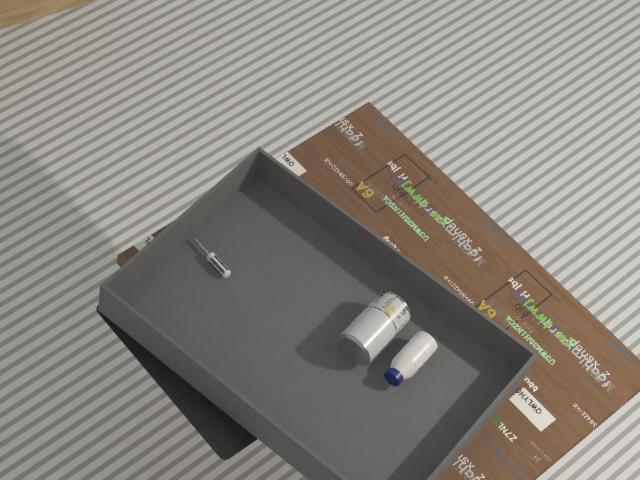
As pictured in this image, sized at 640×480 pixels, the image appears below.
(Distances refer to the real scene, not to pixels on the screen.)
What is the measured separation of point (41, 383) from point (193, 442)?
33.6 centimetres

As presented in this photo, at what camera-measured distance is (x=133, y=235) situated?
3.269 meters

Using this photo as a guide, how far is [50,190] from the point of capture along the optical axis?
3301 millimetres

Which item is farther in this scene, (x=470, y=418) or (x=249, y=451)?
(x=249, y=451)

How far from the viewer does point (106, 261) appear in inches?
126.72

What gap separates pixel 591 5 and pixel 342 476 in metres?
2.071

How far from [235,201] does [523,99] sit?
4.336 ft

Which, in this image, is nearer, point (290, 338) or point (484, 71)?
point (290, 338)

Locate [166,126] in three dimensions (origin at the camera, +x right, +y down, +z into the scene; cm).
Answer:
(-36.0, -26.6, 345.7)

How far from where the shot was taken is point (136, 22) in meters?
3.625

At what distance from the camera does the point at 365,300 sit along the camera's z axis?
98.65 inches

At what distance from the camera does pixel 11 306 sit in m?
3.117

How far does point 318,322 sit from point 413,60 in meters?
1.392

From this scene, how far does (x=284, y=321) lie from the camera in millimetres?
2456

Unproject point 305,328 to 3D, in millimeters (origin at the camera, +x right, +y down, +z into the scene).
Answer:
(-24, 147, 2455)

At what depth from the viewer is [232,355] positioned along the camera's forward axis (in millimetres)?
2403

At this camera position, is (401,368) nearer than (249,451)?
Yes

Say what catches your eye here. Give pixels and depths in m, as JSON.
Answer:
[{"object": "bottle", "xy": [410, 358], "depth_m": 2.405}]
